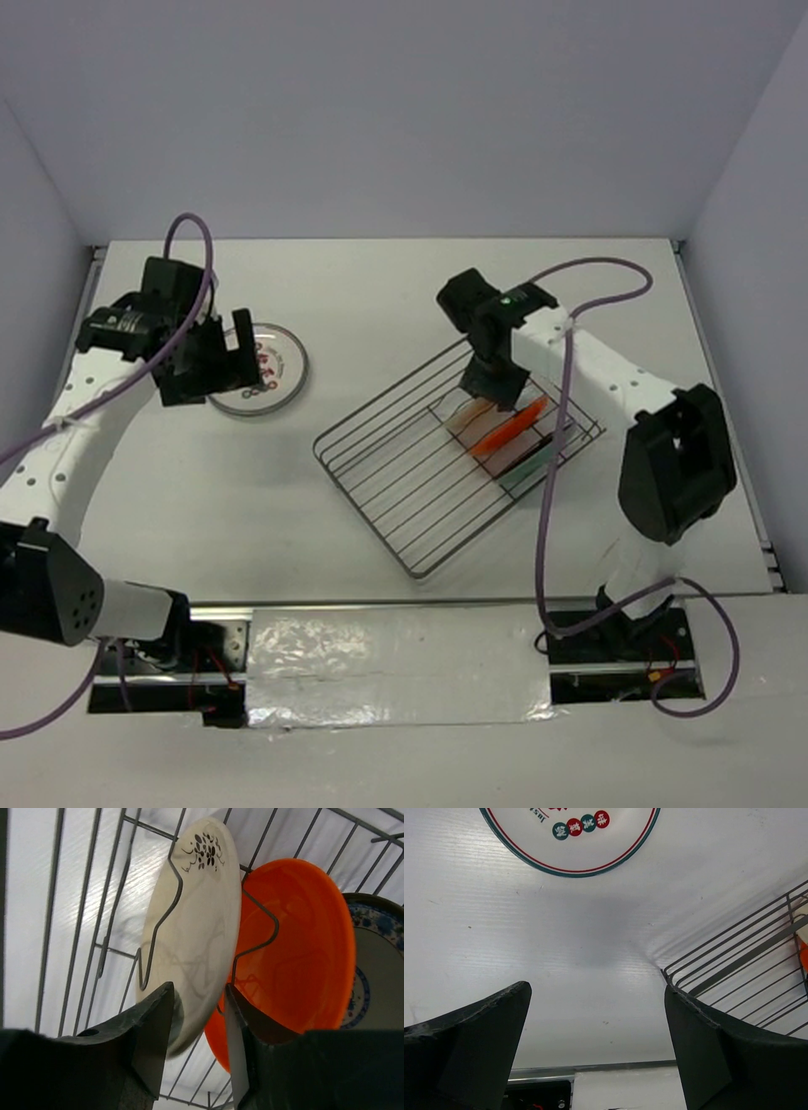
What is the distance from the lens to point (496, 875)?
0.874 ft

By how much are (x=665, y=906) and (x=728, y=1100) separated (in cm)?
27.1

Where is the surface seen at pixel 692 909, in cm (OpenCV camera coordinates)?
(11.4, -6.9, 32.7)

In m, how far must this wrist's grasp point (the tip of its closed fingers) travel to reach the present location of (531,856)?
0.172

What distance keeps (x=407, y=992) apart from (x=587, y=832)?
0.928 feet

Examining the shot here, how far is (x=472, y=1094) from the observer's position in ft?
0.287

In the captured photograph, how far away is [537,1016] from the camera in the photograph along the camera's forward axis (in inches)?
13.54

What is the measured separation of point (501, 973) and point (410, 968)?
10.0cm

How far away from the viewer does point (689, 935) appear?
0.342 m

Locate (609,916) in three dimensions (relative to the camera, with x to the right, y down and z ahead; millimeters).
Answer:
(4, -57, 308)

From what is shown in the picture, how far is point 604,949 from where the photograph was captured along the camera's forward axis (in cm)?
32.4

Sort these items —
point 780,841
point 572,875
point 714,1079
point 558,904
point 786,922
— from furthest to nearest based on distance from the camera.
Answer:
point 786,922, point 780,841, point 558,904, point 572,875, point 714,1079

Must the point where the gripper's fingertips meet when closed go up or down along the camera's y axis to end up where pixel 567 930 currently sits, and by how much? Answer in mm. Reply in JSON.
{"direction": "up", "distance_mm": 54}

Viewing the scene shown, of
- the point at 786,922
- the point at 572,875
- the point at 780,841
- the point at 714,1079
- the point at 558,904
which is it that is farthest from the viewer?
the point at 786,922

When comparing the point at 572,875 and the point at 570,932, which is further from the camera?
the point at 570,932

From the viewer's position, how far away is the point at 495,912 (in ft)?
0.921

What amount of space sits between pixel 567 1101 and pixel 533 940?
28.5cm

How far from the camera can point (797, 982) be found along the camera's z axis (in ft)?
1.368

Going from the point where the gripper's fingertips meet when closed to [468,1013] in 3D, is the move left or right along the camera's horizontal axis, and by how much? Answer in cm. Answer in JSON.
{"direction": "left", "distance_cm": 4.6}

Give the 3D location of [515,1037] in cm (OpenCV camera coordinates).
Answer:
(-4.7, 3.9, 12.8)

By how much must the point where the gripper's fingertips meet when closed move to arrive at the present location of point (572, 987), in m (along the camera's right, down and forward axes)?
(-0.039, 0.018, 0.188)

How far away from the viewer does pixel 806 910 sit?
14.31 inches

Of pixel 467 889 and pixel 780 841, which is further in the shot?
pixel 780 841

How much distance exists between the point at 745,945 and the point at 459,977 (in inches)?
15.58

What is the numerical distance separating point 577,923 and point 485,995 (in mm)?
151

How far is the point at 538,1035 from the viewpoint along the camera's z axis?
357 millimetres
